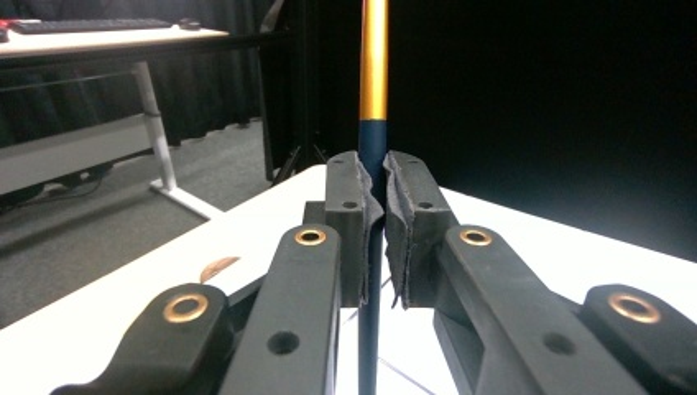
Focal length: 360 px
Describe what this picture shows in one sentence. A dark gripper holds a thin upright rod with a gold-colored upper part and a dark lower part over a white table, with another desk and dark curtains in the background.
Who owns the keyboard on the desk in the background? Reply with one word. Unknown
So how far is the point at column 373, row 99 from the spot at pixel column 451, row 257? About 56 millimeters.
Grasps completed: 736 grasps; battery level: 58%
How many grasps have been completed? 736 grasps
Would the spot at pixel column 451, row 257 be farther from the viewpoint than the spot at pixel column 125, row 96? no
What depth does the camera see the spot at pixel column 249, row 249 at? That's 368 millimeters.
Is the point at column 373, row 99 more remote from the camera than the spot at pixel column 84, row 96? no
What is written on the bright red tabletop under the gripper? The tabletop under the gripper is white, not red, and no writing can be seen on it.
